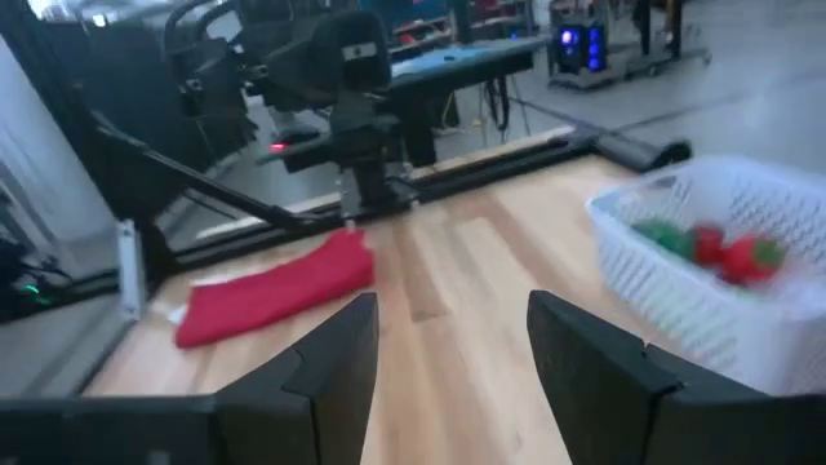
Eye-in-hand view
What's the left-right and up-down distance between where the gripper is pointing and the white basket near (753, 335)? Roughly is fine. Spell it out.
right: nineteen centimetres, down: nine centimetres
How far forward is the white basket near (753, 335), measured from the fingertips along where the gripper points? Roughly is fine. Spell it out.
twelve centimetres
